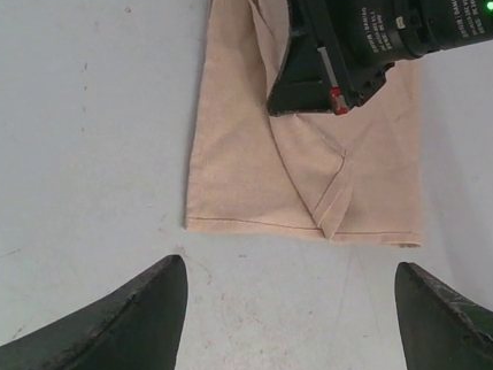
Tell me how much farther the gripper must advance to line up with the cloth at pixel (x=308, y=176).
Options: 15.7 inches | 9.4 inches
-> 9.4 inches
